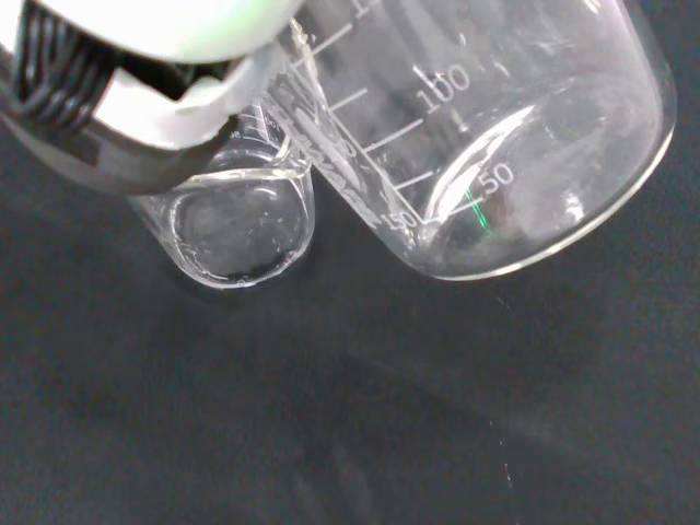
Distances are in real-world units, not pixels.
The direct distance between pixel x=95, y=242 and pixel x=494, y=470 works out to 0.19 m.
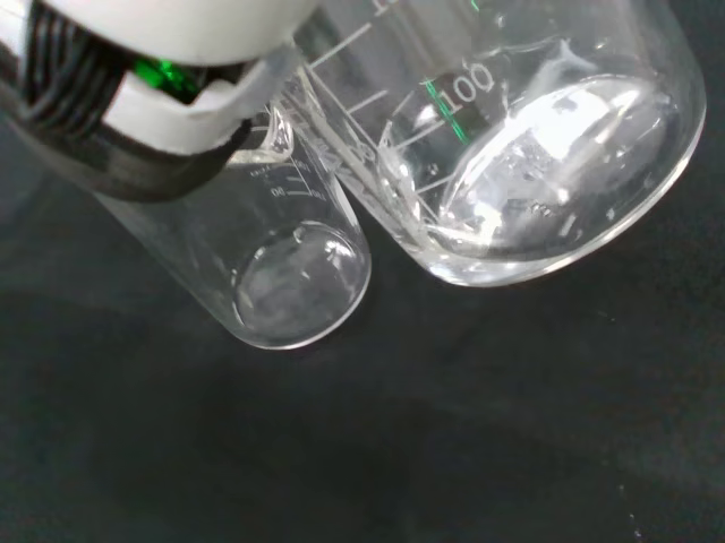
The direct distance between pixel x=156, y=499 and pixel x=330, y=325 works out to 0.08 m.
